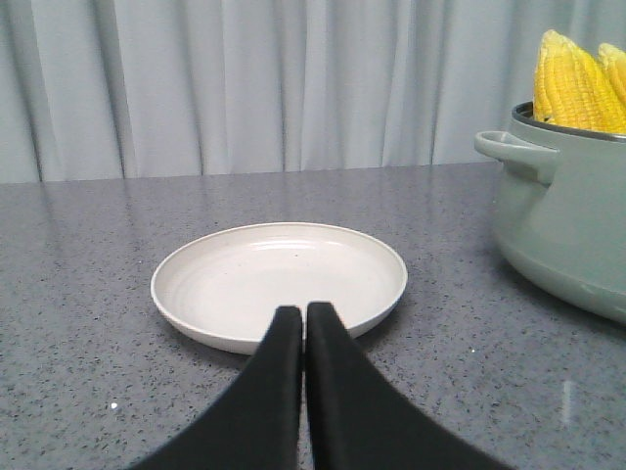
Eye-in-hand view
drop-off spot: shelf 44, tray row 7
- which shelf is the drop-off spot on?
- the drop-off spot is on shelf 44.
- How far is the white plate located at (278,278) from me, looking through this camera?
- 418 mm
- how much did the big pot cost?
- i can't tell its price from a photo.
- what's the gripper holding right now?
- nothing, as far as i can see
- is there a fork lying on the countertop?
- no, there isn't
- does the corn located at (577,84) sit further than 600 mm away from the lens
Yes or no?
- no
